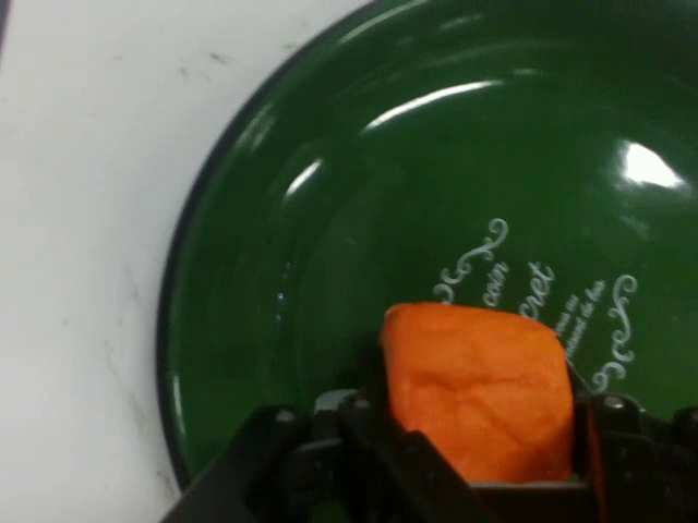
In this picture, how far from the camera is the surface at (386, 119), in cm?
Roughly 22.2 cm.
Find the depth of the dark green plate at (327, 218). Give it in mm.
Roughly 220 mm.
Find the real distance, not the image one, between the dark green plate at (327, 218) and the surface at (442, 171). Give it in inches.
Roughly 1.6 in.
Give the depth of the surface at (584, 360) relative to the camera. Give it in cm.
Roughly 21.2 cm.
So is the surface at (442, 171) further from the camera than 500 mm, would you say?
No.
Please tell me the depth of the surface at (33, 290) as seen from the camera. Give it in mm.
Roughly 237 mm.
